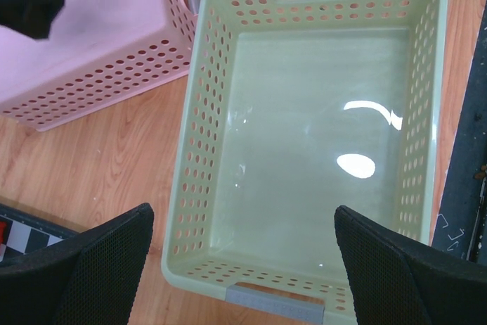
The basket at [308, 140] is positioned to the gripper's right.
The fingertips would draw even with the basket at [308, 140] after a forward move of 156 millimetres.
